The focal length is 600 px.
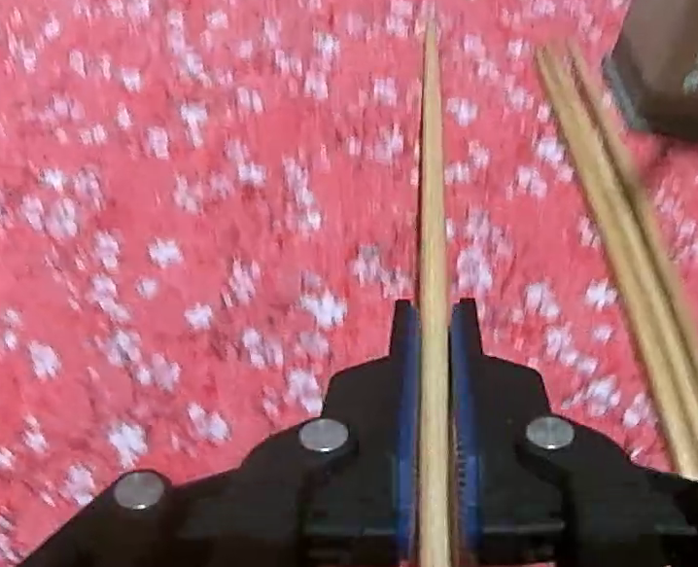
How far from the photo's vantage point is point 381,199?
0.21 meters

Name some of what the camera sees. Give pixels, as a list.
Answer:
- pale wooden chopstick (431,171)

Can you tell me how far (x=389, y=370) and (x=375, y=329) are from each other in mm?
80

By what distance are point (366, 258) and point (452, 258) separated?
2.9 cm

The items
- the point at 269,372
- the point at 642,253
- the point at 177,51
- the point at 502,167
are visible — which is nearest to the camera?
the point at 269,372

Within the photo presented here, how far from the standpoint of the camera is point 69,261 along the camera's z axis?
0.19 m

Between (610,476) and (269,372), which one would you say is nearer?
(610,476)

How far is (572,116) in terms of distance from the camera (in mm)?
232

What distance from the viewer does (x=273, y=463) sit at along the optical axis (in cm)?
8.0

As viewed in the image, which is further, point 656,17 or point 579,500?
point 656,17

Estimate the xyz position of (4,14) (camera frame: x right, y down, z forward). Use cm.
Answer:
(-19.4, -13.3, 26.2)

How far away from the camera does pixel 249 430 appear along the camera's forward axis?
0.536 ft

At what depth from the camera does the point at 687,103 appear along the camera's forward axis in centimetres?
21.6

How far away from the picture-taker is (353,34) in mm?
258

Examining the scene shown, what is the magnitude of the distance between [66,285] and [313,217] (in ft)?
0.29

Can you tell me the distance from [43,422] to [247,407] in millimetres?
64

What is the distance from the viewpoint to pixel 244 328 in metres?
0.18

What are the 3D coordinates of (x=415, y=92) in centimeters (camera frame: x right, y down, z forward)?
(2.7, -7.9, 23.8)
